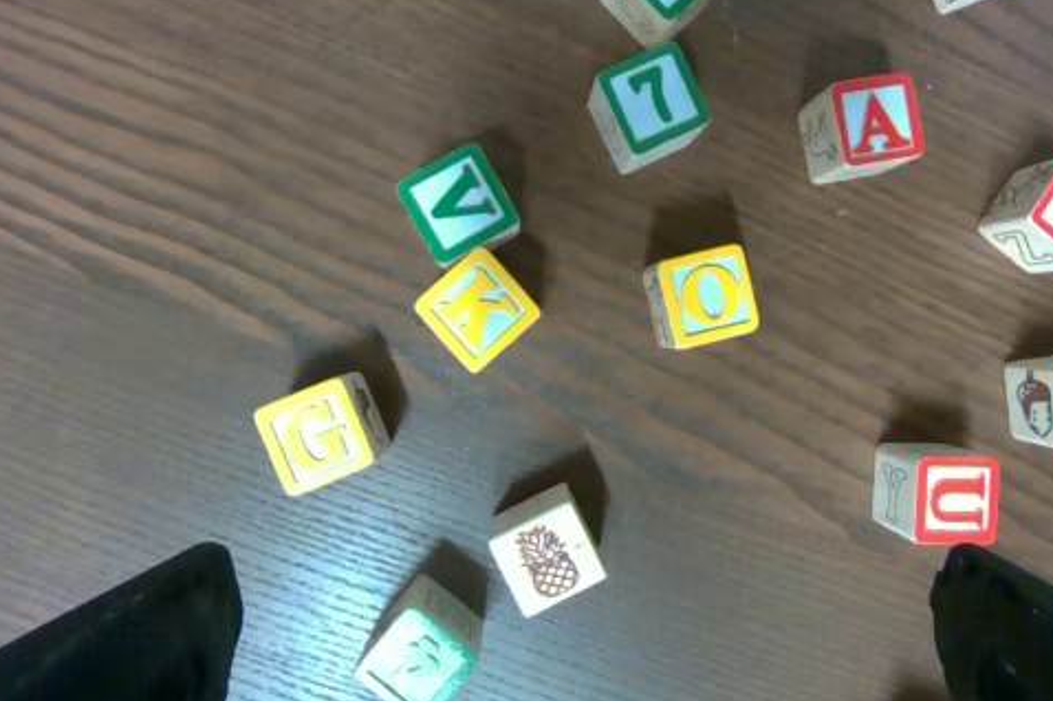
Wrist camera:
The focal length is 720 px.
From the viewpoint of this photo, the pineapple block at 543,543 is 233 mm away.
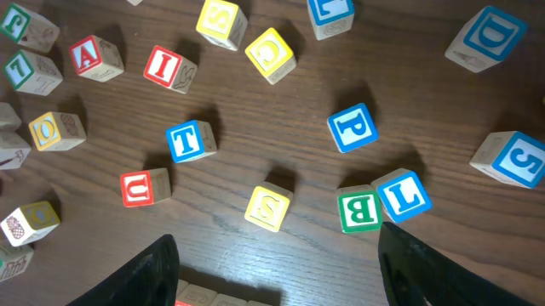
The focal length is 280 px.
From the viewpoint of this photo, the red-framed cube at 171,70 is 236 mm away.
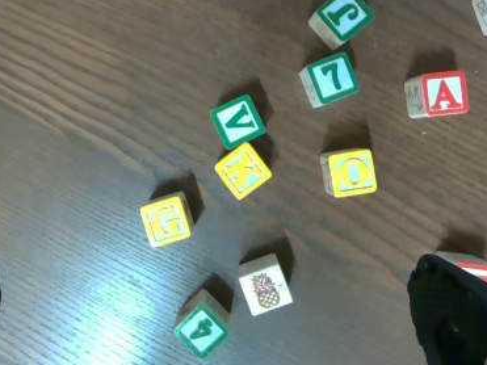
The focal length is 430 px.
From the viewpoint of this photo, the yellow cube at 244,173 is 299 mm away.
